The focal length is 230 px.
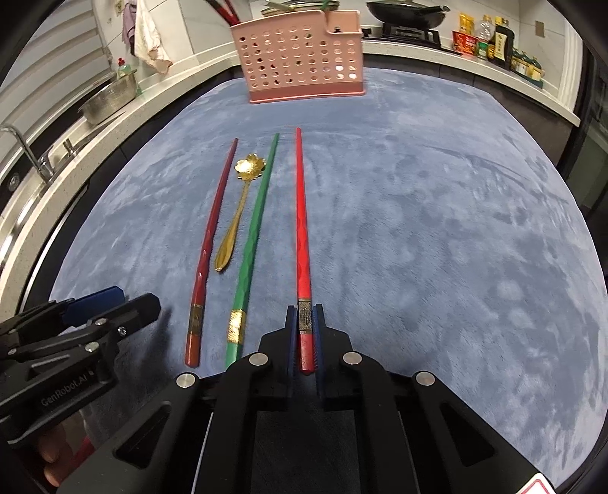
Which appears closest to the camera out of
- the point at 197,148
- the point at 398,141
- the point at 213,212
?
the point at 213,212

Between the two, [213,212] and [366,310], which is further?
[213,212]

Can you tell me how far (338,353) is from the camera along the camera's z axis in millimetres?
79

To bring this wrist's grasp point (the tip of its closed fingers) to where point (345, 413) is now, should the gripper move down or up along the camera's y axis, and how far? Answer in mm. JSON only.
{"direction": "down", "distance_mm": 42}

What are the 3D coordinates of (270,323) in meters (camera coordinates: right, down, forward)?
(-0.020, 0.039, 0.129)

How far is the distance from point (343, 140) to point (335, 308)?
0.566 feet

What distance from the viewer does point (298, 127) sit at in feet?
0.795

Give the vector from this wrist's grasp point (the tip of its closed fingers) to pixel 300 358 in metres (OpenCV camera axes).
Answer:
(-0.003, 0.015, -0.019)

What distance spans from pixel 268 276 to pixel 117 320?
0.096 m

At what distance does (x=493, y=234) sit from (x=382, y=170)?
0.107 metres

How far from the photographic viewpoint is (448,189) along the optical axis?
16.6 centimetres

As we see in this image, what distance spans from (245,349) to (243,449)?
0.281ft

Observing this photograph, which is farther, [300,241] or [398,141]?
[398,141]

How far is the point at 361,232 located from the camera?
154 millimetres

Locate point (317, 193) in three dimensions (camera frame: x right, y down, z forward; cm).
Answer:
(0.9, -4.9, 17.9)

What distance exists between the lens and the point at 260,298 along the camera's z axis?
139 millimetres

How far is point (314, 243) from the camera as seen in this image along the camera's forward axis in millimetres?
155

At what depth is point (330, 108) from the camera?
0.874 feet

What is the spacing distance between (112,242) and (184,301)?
5.75 inches

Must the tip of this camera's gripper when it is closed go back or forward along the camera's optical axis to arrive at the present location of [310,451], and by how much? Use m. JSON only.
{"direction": "back", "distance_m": 0.042}

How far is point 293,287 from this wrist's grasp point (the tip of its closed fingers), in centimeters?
2.2

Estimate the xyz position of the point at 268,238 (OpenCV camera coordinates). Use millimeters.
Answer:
(-26, -12, 162)

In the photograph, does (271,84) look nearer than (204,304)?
No

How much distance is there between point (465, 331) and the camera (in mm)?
107

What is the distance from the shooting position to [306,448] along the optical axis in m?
0.089

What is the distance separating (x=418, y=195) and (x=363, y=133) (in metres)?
0.105

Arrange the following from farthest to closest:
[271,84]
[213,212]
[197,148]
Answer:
1. [271,84]
2. [197,148]
3. [213,212]
